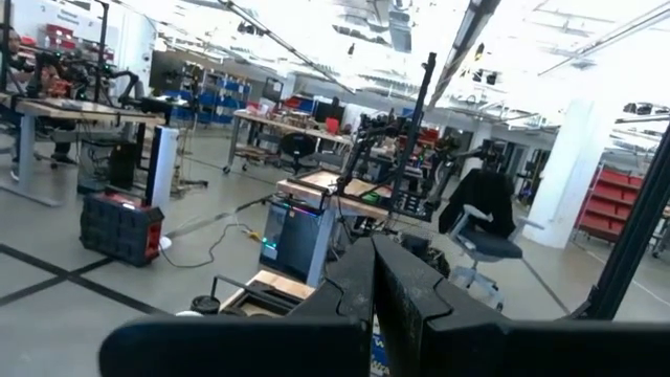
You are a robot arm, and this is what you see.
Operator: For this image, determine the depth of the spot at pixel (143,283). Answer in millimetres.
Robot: Depth: 2082 mm.
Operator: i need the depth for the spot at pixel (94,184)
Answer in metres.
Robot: That's 3.325 m.
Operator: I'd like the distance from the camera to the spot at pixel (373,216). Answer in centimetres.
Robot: The spot at pixel (373,216) sits about 217.0 cm away.
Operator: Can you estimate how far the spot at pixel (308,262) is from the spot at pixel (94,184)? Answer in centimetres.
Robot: It comes to 238.1 cm.
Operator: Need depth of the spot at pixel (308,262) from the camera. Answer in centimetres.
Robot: The spot at pixel (308,262) sits about 258.3 cm away.
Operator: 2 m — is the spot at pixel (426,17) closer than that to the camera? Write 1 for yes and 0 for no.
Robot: 0
